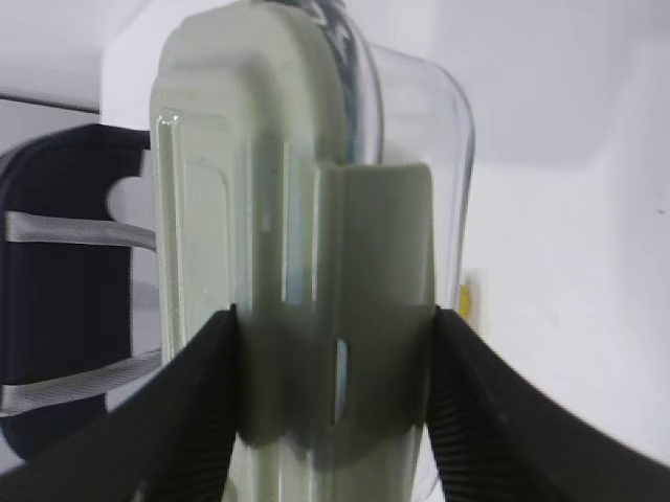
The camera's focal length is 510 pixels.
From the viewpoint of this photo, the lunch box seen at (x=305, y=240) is 87 mm away.
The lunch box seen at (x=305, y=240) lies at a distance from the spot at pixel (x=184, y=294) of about 58 mm.
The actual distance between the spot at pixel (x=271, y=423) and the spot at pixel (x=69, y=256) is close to 310 mm.
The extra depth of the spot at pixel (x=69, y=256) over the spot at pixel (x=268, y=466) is 254 mm.
